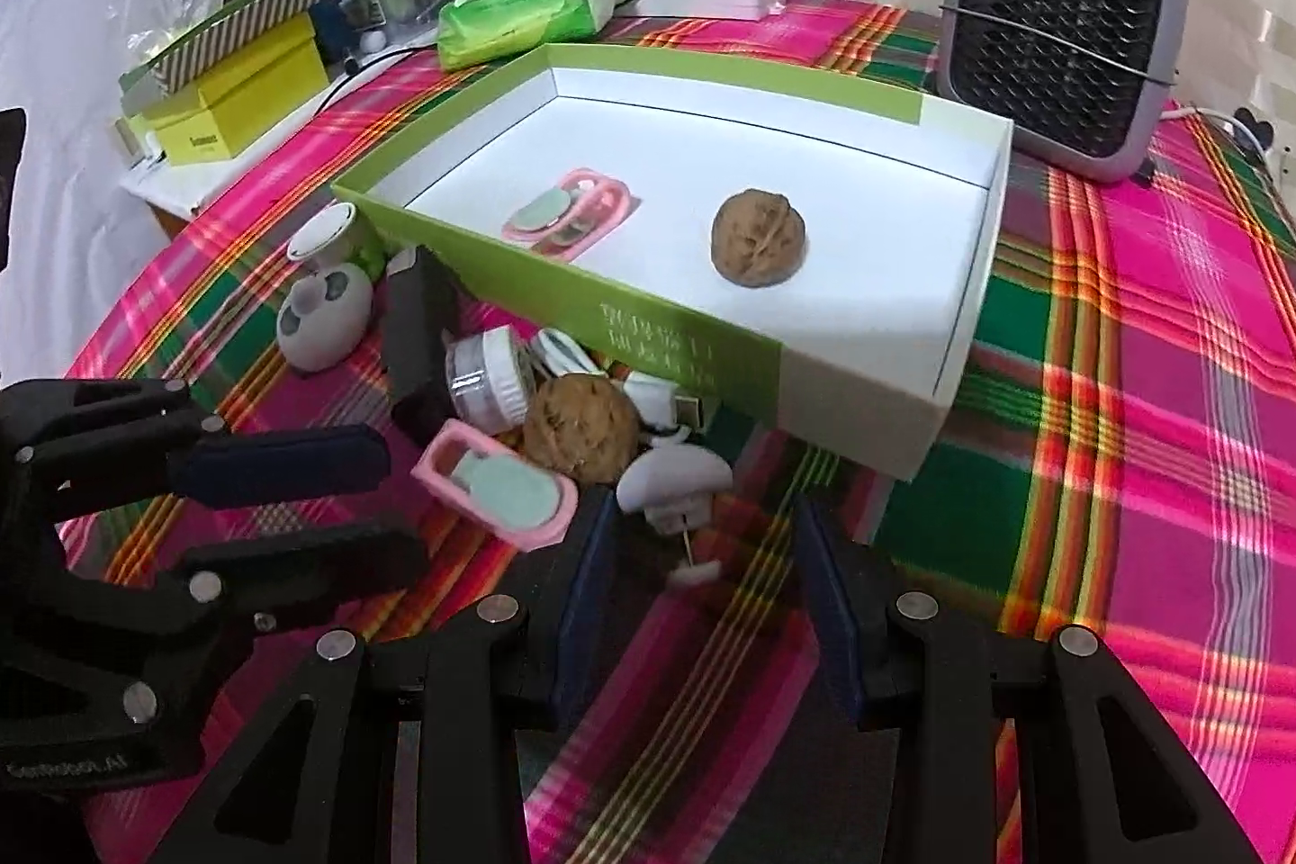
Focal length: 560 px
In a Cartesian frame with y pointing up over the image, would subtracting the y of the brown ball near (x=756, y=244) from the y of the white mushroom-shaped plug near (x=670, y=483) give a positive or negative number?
negative

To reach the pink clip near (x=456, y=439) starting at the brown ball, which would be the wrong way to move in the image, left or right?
right

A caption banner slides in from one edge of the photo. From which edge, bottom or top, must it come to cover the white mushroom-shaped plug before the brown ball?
bottom

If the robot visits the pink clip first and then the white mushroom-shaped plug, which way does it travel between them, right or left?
right

